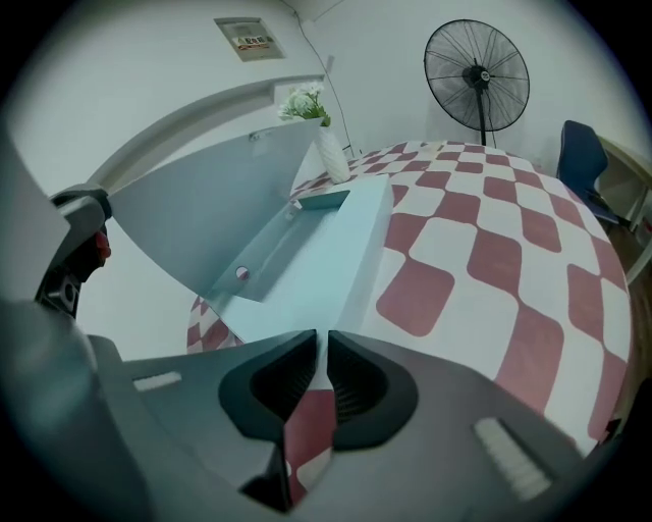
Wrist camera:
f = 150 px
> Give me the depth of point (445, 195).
8.7 inches
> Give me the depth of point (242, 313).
6.1 inches
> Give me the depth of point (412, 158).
15.0 inches
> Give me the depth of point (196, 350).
9.2 inches
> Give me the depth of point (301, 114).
12.6 inches
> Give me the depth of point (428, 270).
6.2 inches
